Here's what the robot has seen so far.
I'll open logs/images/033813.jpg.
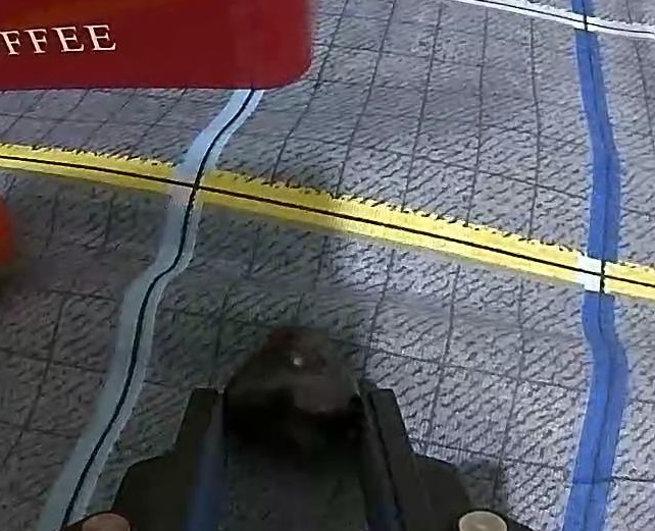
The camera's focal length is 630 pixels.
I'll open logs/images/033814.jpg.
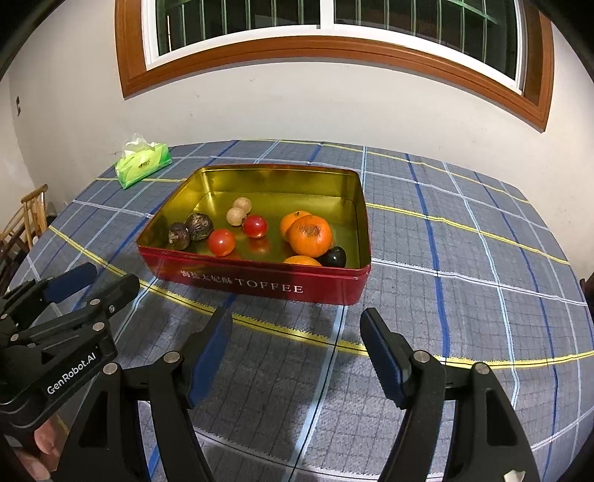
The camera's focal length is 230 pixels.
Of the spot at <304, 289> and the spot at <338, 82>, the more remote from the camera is the spot at <338, 82>.
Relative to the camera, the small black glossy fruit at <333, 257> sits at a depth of 21.9 centimetres.
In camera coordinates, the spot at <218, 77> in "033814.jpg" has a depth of 51.2 centimetres.
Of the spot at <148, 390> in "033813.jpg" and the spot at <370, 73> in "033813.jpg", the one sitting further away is the spot at <370, 73> in "033813.jpg".
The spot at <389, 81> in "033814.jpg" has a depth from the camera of 44.2 centimetres.
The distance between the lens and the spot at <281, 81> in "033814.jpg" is 50.4 centimetres.
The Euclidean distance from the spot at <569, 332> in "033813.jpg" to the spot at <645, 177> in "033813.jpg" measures 5.9 centimetres.
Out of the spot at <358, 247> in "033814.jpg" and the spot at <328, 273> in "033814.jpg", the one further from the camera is the spot at <358, 247> in "033814.jpg".
